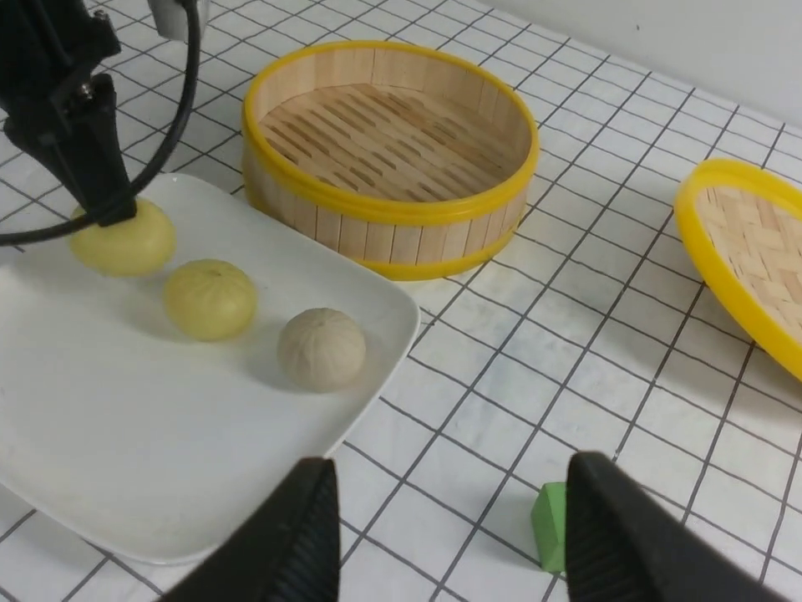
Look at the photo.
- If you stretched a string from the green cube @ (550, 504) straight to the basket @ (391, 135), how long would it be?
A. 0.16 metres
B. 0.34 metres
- B. 0.34 metres
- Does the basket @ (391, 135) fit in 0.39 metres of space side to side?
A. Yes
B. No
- A. Yes
